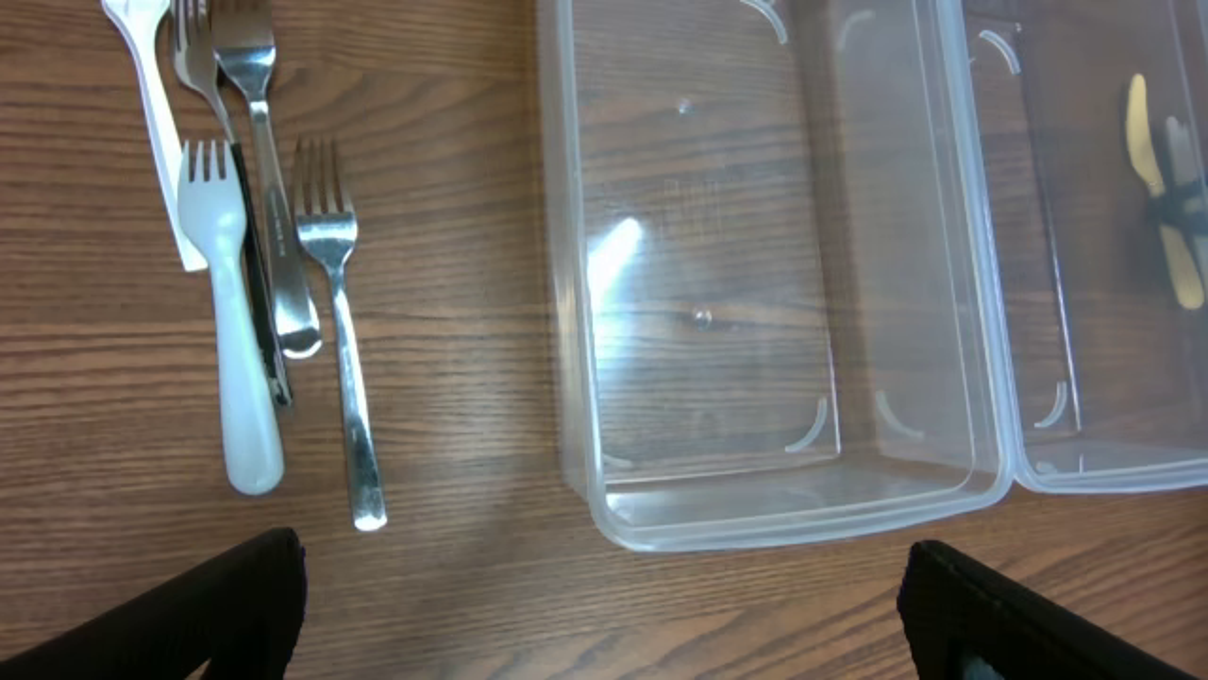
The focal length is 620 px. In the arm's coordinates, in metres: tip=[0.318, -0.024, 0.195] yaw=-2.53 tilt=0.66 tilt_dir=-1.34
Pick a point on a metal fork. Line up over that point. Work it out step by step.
Metal fork: pixel (191, 38)
Where the gripper would land: (481, 475)
Error right in the image ≈ -0.137 m
Error up in the image ≈ 0.195 m
Image right, in the arm's axes = (cos(yaw), sin(yaw)) = (cos(-2.53), sin(-2.53)) = (-0.819, -0.574)
Image up, in the arm's axes = (-sin(yaw), cos(yaw)) = (0.574, -0.819)
Move = error right × image right + error up × image up = -0.137 × (-0.819, -0.574) + 0.195 × (0.574, -0.819) = (0.224, -0.081) m
Target = tip + move = (0.318, -0.024) + (0.224, -0.081) = (0.542, -0.105) m
Length of the move = √(0.224² + (-0.081)²) = 0.238 m
Lined up already (within 0.02 m)? 0.238 ≥ 0.02, so no
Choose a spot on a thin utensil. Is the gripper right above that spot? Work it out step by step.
Thin utensil: pixel (212, 197)
Where the gripper would land: (481, 475)
Error right in the image ≈ -0.121 m
Error up in the image ≈ 0.120 m
Image right, in the arm's axes = (cos(yaw), sin(yaw)) = (cos(-2.53), sin(-2.53)) = (-0.819, -0.574)
Image up, in the arm's axes = (-sin(yaw), cos(yaw)) = (0.574, -0.819)
Move = error right × image right + error up × image up = -0.121 × (-0.819, -0.574) + 0.120 × (0.574, -0.819) = (0.168, -0.029) m
Target = tip + move = (0.318, -0.024) + (0.168, -0.029) = (0.486, -0.053) m
Length of the move = √(0.168² + (-0.029)²) = 0.170 m
Lined up (within 0.02 m)? 0.170 ≥ 0.02, so no
